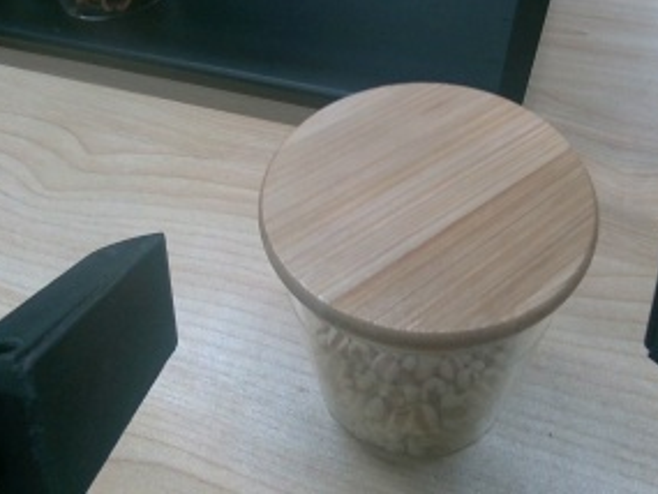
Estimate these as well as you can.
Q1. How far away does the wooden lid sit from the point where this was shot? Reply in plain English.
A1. Close to 9.5 cm.

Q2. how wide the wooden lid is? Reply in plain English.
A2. Maybe 6.2 cm.

